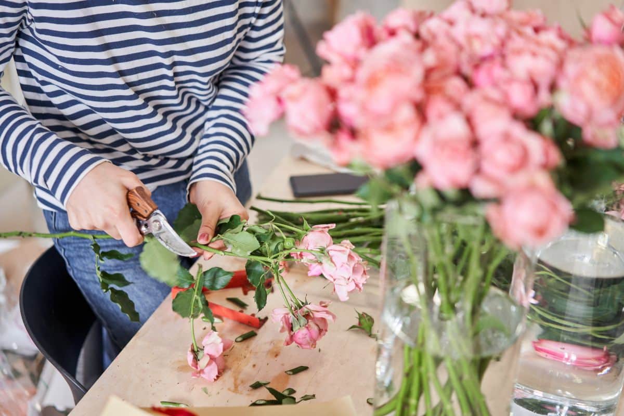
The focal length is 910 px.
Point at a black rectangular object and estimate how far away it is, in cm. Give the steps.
Position in the image: (325, 184)
Opposite edges: (290, 186), (367, 181)
Apparent span = √((367 − 290)² + (186 − 181)²) = 77 px
Actual span ≈ 13.8 cm
Depth = focal length × actual span ÷ apparent span = 910 × 13.8 ÷ 77 = 163.1 cm
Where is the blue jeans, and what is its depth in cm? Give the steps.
Position in the image: (130, 268)
Opposite edges: (88, 301), (244, 165)
Apparent span = √((244 − 88)² + (301 − 165)²) = 207 px
Actual span ≈ 34.0 cm
Depth = focal length × actual span ÷ apparent span = 910 × 34.0 ÷ 207 = 149.5 cm
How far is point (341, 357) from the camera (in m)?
1.229
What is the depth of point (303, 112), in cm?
87.1
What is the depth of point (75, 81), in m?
1.379
